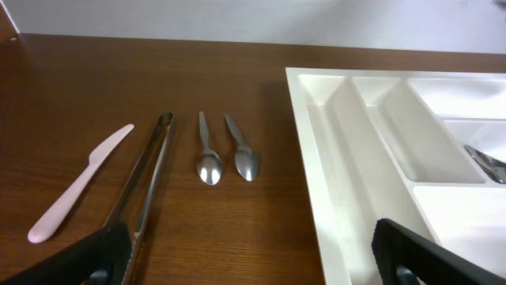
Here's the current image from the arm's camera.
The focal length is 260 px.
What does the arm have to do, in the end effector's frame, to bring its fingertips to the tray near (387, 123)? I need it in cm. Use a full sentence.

Move the gripper 19.9 centimetres to the right, 6.8 centimetres down and 28.5 centimetres forward.

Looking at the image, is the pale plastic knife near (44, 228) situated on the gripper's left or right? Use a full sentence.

Measured against the claw, the pale plastic knife near (44, 228) lies left.

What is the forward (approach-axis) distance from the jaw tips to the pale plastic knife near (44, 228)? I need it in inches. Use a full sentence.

Ignoring sideways offset, the pale plastic knife near (44, 228) is ahead of the fingertips along the gripper's axis by 4.2 inches.

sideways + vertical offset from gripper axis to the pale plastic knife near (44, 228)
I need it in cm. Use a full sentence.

It's 19.5 centimetres to the left and 10.4 centimetres down in the gripper's frame.

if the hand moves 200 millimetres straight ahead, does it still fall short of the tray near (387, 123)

Yep

